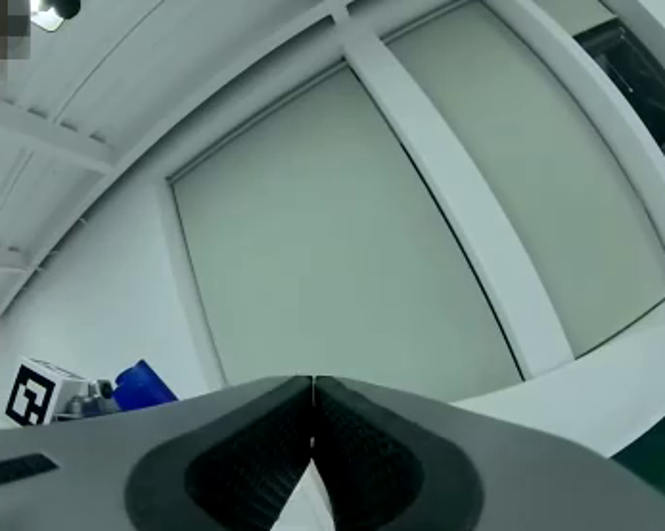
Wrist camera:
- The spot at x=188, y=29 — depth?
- Approx. 1.25 m
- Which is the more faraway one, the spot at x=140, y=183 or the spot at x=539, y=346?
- The spot at x=140, y=183
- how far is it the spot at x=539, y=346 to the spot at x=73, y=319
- Approx. 3.43 m
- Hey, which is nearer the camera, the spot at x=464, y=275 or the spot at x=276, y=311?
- The spot at x=464, y=275
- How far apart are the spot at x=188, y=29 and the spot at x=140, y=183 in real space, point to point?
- Approx. 1.17 m
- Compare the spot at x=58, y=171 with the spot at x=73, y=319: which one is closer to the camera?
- The spot at x=58, y=171
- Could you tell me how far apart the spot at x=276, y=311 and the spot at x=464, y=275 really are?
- Approx. 1.04 m
